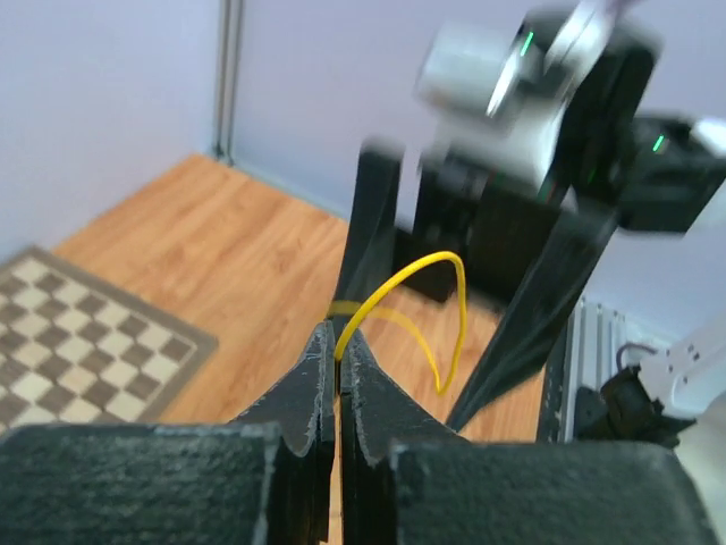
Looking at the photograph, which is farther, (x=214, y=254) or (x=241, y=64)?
(x=241, y=64)

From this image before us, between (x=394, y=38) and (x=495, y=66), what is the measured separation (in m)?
0.610

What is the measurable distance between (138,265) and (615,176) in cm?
60.6

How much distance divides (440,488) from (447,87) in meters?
0.203

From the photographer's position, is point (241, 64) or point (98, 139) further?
point (241, 64)

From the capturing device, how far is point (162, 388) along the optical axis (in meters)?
0.535

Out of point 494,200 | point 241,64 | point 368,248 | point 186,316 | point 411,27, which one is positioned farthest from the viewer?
point 241,64

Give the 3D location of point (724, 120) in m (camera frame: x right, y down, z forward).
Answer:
(0.473, -0.198, 0.658)

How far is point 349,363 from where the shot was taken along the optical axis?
0.352 feet

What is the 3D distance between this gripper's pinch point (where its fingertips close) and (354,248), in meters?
0.123

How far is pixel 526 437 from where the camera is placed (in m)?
0.647

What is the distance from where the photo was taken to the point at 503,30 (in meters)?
0.692

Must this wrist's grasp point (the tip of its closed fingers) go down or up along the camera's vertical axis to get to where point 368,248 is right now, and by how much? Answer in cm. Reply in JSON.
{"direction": "up", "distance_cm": 3.2}

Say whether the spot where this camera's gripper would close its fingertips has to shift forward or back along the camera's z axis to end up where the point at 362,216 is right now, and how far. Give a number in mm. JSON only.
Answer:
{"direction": "forward", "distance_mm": 117}

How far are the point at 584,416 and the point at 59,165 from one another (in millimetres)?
775

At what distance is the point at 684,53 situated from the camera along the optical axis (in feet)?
2.075

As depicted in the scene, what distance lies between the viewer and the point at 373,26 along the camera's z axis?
748mm

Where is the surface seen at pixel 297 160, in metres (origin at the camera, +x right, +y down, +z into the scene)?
(-0.126, -0.215, 0.941)

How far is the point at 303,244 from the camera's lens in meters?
0.803

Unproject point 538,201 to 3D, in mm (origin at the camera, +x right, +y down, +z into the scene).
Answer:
(80, -33, 229)

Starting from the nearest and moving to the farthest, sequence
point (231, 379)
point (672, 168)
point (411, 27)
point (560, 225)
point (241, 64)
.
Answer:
point (560, 225)
point (672, 168)
point (231, 379)
point (411, 27)
point (241, 64)

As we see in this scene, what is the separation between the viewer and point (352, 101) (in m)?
0.831

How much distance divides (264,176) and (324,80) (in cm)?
24.3

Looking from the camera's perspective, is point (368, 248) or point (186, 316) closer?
point (368, 248)

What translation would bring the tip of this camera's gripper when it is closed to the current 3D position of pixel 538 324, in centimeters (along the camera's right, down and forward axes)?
(8.9, 0.5, 8.1)

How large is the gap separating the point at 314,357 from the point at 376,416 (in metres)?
0.034

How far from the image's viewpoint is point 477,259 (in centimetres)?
26.9
